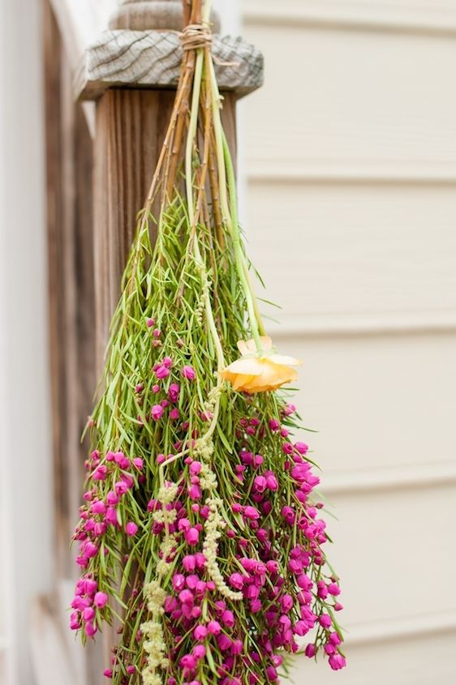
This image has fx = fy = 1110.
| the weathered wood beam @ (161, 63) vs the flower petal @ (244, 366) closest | flower petal |
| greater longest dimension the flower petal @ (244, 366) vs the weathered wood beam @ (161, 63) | weathered wood beam |
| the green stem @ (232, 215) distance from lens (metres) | 0.89 |
